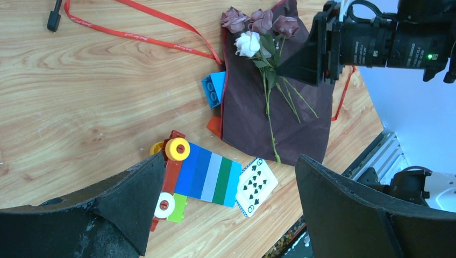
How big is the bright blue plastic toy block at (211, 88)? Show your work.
Actual size ~ 5.3 cm
Endpoints: (209, 105), (214, 72)
Size in the image = sqrt((214 - 209)**2 + (105 - 72)**2) = 33 px
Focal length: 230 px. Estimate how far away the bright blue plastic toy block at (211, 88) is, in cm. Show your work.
Depth = focal length * actual size / size in the image = 230 * 5.3 / 33 = 36.9 cm
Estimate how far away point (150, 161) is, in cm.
12.4
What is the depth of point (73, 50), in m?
0.283
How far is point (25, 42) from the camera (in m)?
0.258
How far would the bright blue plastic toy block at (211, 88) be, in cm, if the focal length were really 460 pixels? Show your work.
Depth = focal length * actual size / size in the image = 460 * 5.3 / 33 = 73.9 cm
